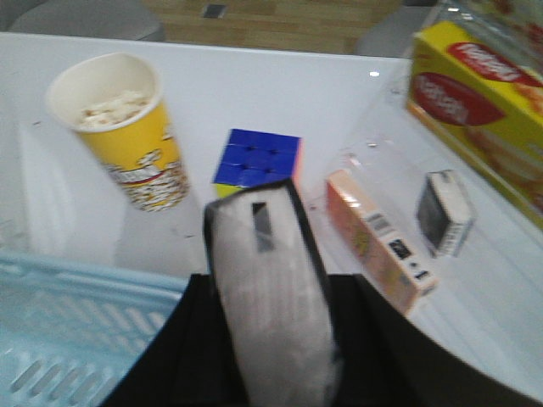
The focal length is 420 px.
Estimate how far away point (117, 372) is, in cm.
43.7
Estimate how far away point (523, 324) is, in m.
0.448
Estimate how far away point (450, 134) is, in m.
0.394
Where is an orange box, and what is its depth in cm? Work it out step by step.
Pixel: (478, 101)
Edge pixels: (459, 154), (530, 75)
Span in the image = √((530 − 459)² + (154 − 75)²) = 106 px
Real span ≈ 9.0 cm
Depth = focal length × real span / span in the image = 420 × 9.0 / 106 = 35.7 cm
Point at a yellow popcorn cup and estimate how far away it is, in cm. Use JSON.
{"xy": [134, 148], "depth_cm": 44.0}
